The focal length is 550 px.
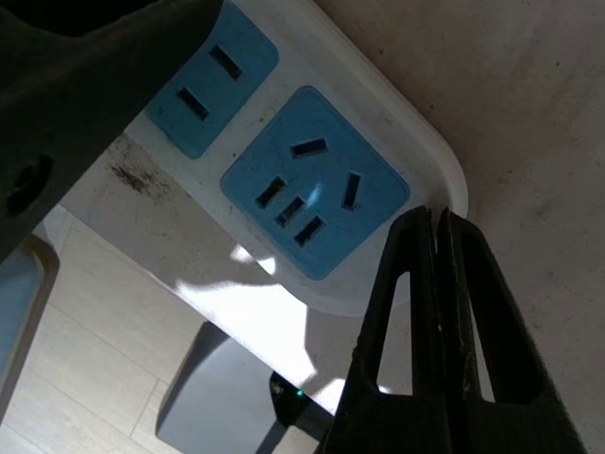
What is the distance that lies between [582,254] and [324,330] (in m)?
0.082

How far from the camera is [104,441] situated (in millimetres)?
1300

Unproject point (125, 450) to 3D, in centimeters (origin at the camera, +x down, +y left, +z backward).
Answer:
(50.0, 39.1, -128.8)

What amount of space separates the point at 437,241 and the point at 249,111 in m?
0.058

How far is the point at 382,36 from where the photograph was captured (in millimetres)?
153

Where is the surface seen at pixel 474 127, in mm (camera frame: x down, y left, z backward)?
(-28, -48, -150)

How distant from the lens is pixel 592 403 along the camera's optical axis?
0.159 m

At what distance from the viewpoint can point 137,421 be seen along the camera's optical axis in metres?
1.239

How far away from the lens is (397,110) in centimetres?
13.9

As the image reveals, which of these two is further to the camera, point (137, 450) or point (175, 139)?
point (137, 450)

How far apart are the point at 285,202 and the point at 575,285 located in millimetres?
87

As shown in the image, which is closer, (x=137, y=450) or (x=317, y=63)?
(x=317, y=63)

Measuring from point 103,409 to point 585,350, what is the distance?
4.179 feet

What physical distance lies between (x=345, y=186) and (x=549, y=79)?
0.061 metres

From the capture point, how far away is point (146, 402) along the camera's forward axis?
1209mm

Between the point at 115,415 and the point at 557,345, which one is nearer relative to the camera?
the point at 557,345

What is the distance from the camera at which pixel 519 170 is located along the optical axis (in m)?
0.149

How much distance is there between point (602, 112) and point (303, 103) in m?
0.078

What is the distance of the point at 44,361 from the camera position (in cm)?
127.7

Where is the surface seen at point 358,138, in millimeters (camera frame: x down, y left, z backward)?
(-23, -14, -141)

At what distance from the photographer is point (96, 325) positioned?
3.867ft
